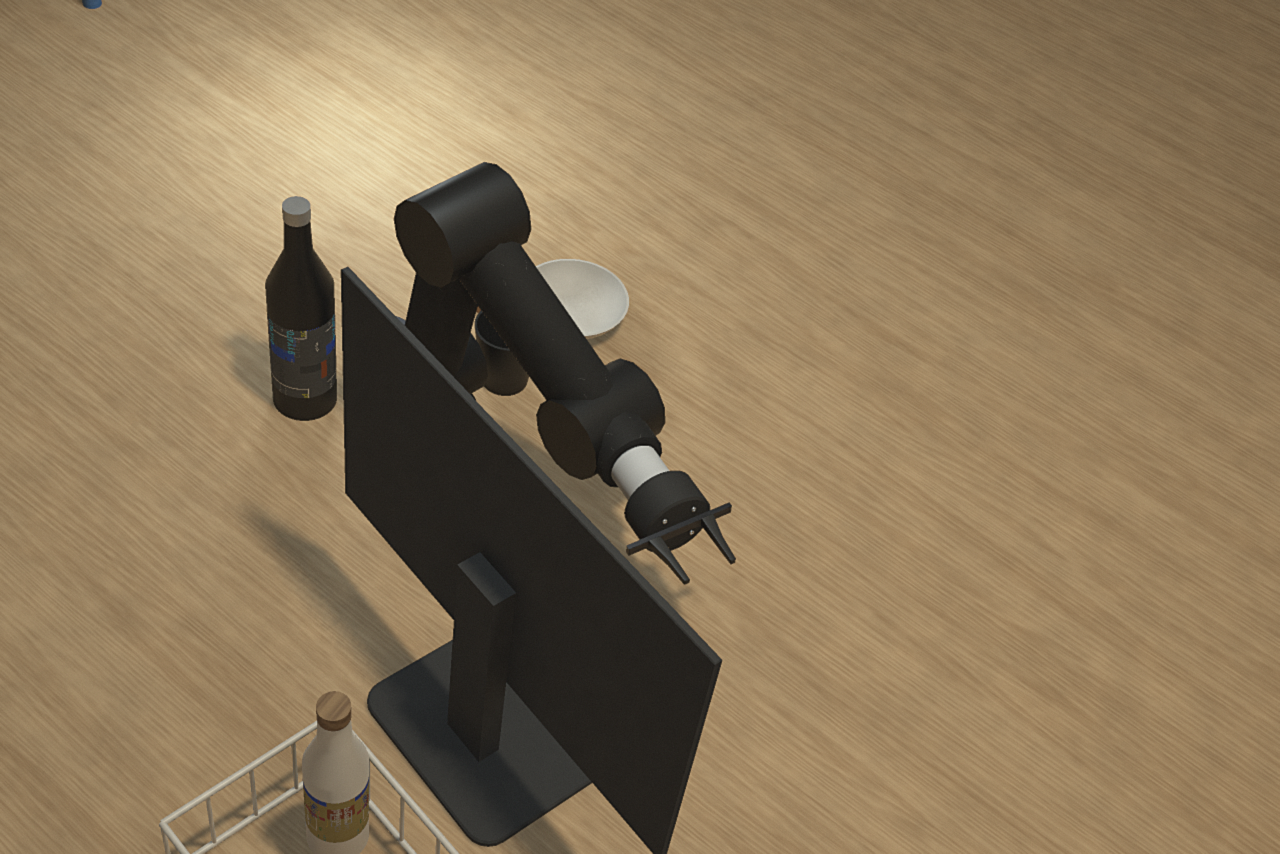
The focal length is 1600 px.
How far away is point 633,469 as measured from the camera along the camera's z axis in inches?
65.23

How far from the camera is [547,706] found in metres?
1.485

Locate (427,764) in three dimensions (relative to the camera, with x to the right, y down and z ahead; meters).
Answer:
(-0.213, 0.338, 1.606)

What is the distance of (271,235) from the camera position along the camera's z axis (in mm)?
2109

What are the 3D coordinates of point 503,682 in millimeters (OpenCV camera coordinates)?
(-131, 244, 1532)

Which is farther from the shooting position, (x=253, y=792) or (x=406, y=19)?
(x=406, y=19)

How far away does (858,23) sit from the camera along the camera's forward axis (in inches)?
103.04

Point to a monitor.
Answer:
[512,609]

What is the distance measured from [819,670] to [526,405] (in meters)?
0.492

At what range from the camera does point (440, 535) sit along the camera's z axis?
151.4cm

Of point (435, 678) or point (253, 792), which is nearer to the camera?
point (253, 792)

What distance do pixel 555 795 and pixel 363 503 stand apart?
35.3 cm

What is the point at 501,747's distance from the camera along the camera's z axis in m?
1.629

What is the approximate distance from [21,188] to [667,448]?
0.929 metres

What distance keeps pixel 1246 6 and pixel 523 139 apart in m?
1.364

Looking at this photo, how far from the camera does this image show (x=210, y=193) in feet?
7.050

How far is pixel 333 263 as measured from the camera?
2.088 metres

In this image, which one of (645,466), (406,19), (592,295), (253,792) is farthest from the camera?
(406,19)
